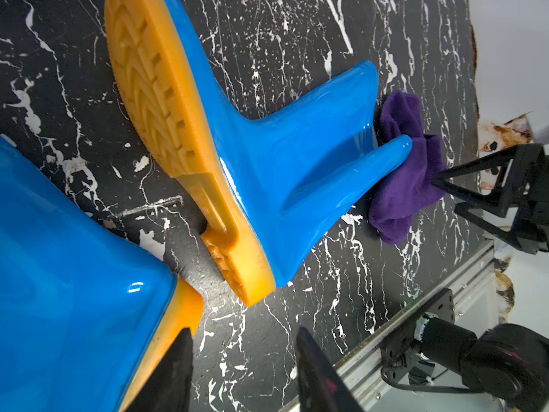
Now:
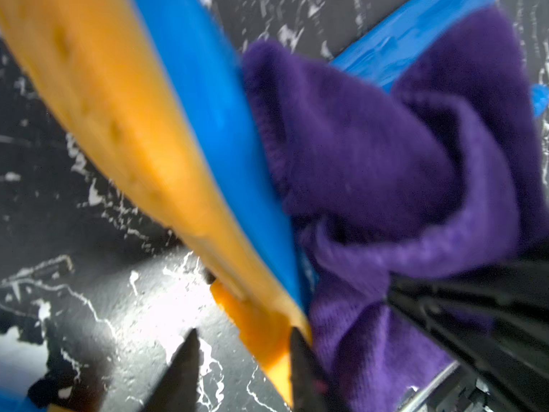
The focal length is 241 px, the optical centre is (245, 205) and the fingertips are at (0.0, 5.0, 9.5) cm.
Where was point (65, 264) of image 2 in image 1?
[179, 200]
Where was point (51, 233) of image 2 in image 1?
[175, 182]
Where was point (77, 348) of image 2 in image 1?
[178, 250]
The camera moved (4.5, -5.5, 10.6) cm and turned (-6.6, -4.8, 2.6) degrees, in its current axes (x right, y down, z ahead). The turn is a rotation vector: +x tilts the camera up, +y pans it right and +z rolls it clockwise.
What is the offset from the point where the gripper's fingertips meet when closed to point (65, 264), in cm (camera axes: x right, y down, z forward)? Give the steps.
Same point in image 1: (179, 200)
Lens distortion: small
With the camera's turn undone = (179, 200) rotated by (6.6, 4.8, -2.6) degrees = (199, 175)
Disparity in x = 199 - 65 = 134 px
Pixels from centre = 199 - 245 = -46 px
Depth = (focal length * move right - pixels from centre * move ahead) / disparity = (241 * 4.5 - (-46) * 10.6) / 134 = (1084.5 - (-487.6)) / 134 = 1572.1 / 134 = 11.7 cm
Right of the camera ≈ -8.7 cm
Down from the camera ≈ 2.7 cm
From the fingertips = (right, down, depth) - fingertips = (-8.7, 2.7, 11.7) - (0.0, 5.0, 9.5) = (-8.7, -2.3, 2.2) cm
If I closed now, would that point be between the fingertips? no
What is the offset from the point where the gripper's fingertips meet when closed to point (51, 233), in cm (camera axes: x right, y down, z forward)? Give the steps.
Same point in image 1: (175, 182)
Lens distortion: small
With the camera's turn undone = (175, 182) rotated by (6.6, 4.8, -2.6) degrees = (194, 157)
Disparity in x = 194 - 51 = 143 px
Pixels from centre = 194 - 245 = -51 px
Depth = (focal length * move right - pixels from centre * move ahead) / disparity = (241 * 4.5 - (-51) * 10.6) / 143 = (1084.5 - (-540.6)) / 143 = 1625.1 / 143 = 11.4 cm
Right of the camera = (x - centre x) * depth / focal length = (51 - 245) * 11.4 / 241 = -9.2 cm
Down from the camera = (y - centre y) * depth / focal length = (233 - 205) * 11.4 / 241 = 1.3 cm
From the fingertips = (right, down, depth) - fingertips = (-9.2, 1.3, 11.4) - (0.0, 5.0, 9.5) = (-9.2, -3.7, 1.9) cm
If I closed now, would that point be between the fingertips? no
